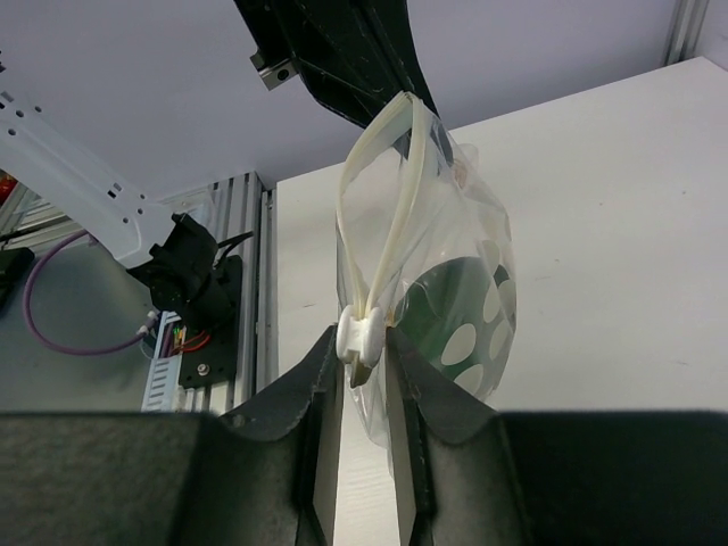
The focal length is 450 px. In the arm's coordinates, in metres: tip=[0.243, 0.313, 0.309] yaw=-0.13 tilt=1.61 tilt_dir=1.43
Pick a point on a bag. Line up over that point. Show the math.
Bag: pixel (423, 230)
Where the gripper would land: (363, 335)
Gap right in the image ~ 0.025 m
Gap up in the image ~ 0.033 m
Image right, in the arm's axes = (cos(yaw), sin(yaw)) = (cos(-0.13), sin(-0.13)) = (0.992, -0.130)
Image up, in the arm's axes = (-sin(yaw), cos(yaw)) = (0.130, 0.992)
Move = gap right * image right + gap up * image up = 0.025 * (0.992, -0.130) + 0.033 * (0.130, 0.992) = (0.029, 0.029) m
Target = tip + move = (0.243, 0.313) + (0.029, 0.029) = (0.272, 0.342) m
Distance to move = sqrt(0.029**2 + 0.029**2) = 0.041 m
Lined up before moving (within 0.02 m)? 0.041 >= 0.02, so no
